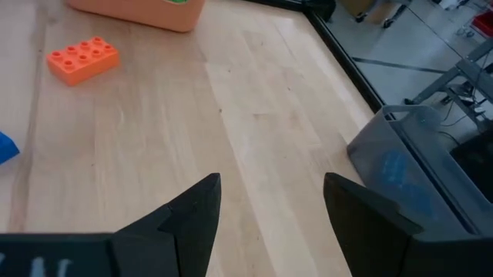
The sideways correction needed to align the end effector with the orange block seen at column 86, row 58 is 18.4cm left.
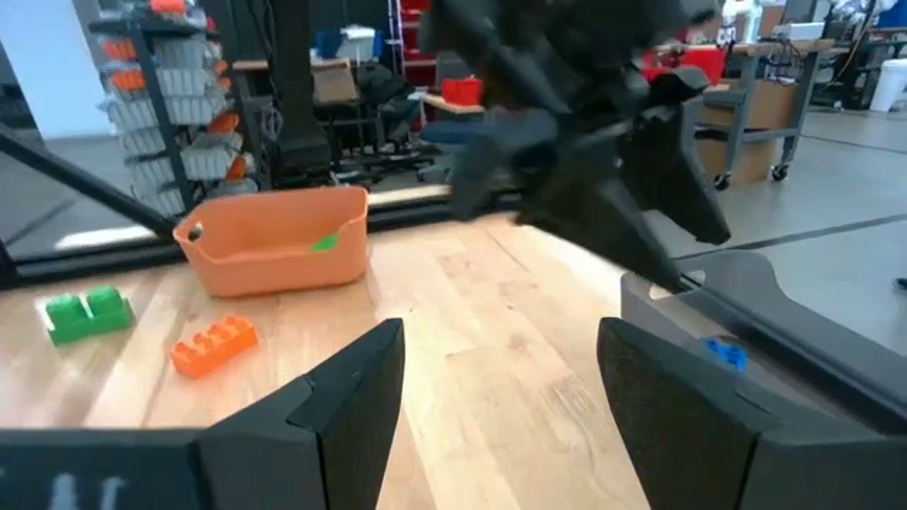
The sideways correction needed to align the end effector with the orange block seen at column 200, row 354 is 22.6cm left.
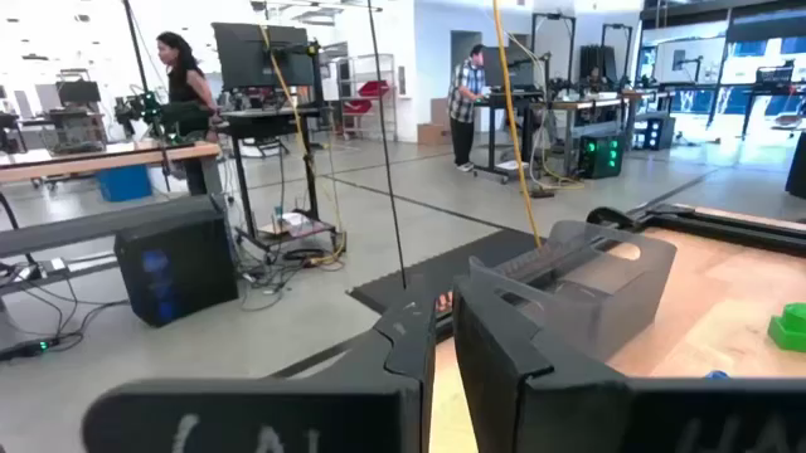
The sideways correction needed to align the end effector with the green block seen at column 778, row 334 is 34.2cm right.
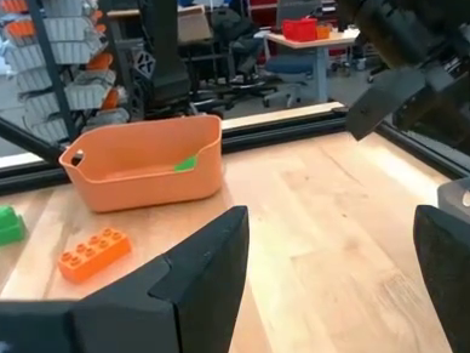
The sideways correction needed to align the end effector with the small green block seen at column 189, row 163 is 14.8cm left.
